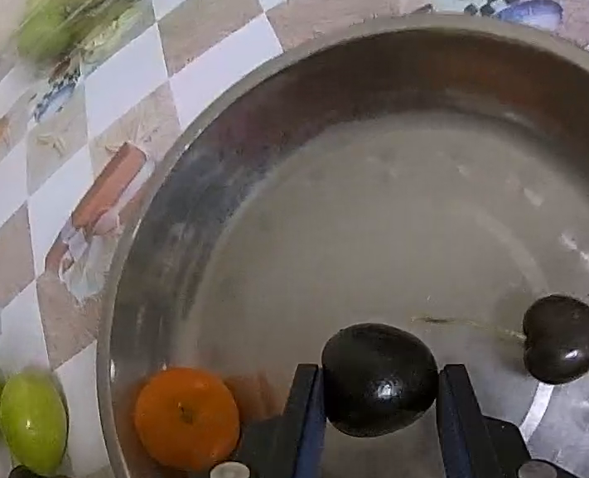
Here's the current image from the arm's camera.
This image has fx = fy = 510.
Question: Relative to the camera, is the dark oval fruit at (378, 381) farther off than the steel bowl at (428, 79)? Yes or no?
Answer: No

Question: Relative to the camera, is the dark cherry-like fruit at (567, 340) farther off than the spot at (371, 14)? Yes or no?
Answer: No

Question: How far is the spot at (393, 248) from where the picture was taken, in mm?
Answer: 188 mm

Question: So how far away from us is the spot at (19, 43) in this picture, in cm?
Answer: 32.9 cm

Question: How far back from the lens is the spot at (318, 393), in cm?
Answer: 11.2 cm

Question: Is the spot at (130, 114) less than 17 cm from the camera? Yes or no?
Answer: No

